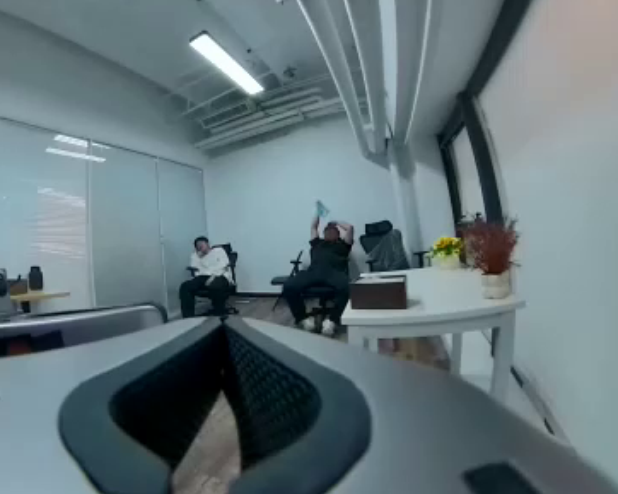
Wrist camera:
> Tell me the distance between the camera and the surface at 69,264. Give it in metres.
1.98
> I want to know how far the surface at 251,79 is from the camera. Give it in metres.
2.50
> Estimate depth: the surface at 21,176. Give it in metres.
1.42
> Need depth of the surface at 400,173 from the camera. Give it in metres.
3.30
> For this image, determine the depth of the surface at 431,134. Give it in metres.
2.47
